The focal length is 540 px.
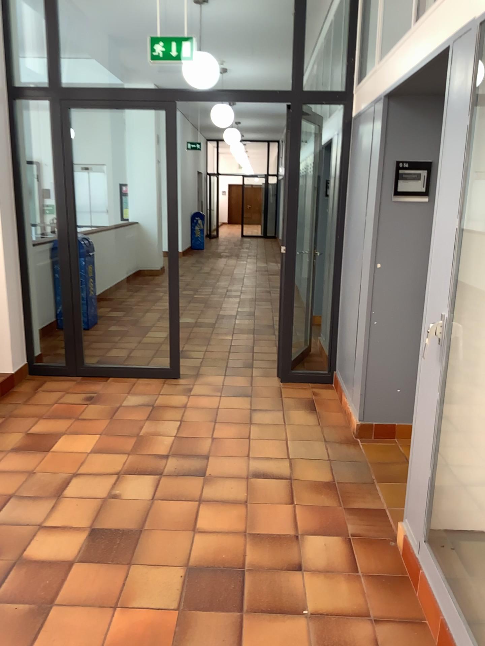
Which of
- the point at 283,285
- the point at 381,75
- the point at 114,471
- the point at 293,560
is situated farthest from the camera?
the point at 283,285

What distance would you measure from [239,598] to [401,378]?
1933 millimetres

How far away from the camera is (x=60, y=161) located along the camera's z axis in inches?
171

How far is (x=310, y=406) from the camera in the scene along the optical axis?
4.13 metres

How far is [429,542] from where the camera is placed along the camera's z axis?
2.36 meters

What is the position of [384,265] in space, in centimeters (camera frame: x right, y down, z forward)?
(91, -33, 344)

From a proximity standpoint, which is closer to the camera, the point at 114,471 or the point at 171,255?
the point at 114,471

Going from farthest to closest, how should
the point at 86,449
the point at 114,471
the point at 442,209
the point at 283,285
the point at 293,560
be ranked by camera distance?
the point at 283,285
the point at 86,449
the point at 114,471
the point at 293,560
the point at 442,209

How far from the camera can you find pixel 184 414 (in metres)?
3.94

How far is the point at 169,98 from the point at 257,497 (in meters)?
3.02

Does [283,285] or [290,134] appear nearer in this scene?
[290,134]

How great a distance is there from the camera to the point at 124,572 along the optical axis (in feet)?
7.44

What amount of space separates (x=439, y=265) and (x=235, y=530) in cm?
155

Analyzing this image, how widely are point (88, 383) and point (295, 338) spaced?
1.84m

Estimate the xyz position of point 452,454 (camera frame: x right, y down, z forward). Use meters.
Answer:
(0.91, 0.60, 2.33)

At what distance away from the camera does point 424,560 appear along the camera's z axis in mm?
2201

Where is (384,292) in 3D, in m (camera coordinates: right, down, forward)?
(0.92, -0.15, 3.45)

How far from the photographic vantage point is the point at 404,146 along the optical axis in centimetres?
322

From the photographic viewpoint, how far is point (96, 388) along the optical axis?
4379 millimetres

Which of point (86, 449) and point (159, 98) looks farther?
point (159, 98)

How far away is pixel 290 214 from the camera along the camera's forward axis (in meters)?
4.50

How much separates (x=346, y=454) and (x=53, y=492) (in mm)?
1739

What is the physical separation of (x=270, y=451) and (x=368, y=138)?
2.10m
